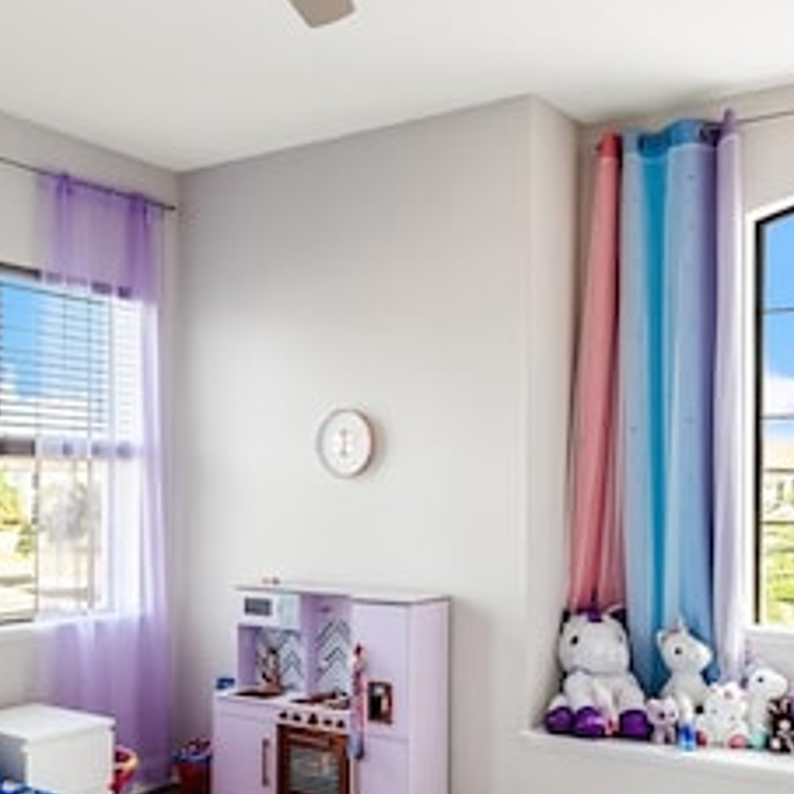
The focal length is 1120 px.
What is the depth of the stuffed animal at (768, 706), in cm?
405.5
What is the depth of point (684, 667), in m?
4.191
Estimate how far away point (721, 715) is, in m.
4.059
